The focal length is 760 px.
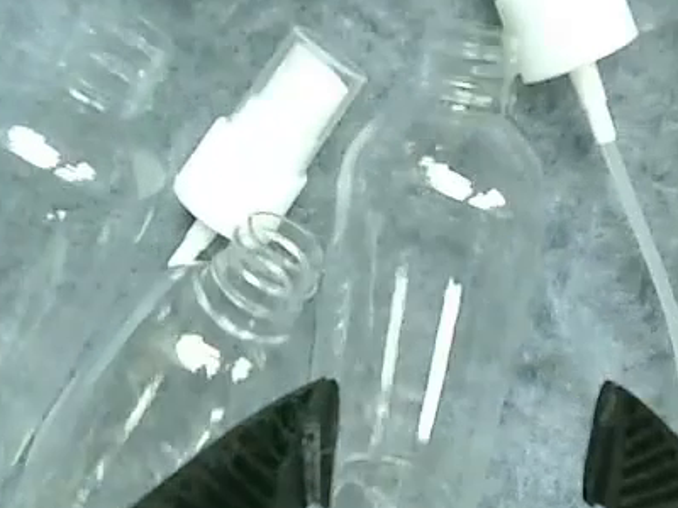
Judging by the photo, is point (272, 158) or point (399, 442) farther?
point (399, 442)

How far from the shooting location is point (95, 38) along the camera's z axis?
0.538 ft

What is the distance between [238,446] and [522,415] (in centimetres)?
9.7

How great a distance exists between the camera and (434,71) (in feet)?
0.520

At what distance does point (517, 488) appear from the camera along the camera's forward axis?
0.191m

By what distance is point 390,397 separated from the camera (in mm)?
186

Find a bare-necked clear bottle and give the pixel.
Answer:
[424,314]

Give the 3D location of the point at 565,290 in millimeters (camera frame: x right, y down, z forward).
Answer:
(52, 8, 171)

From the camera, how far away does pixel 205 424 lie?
0.634ft

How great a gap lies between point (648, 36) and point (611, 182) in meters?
0.031

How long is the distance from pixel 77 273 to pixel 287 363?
0.053m

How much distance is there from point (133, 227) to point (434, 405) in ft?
0.270

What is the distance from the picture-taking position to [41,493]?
0.206 m

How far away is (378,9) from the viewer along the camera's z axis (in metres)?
0.156

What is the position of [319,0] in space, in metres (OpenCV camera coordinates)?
(-0.004, -0.051, 0.157)

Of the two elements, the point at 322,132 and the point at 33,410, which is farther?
the point at 33,410

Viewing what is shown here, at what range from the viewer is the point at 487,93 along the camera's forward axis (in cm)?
15.9
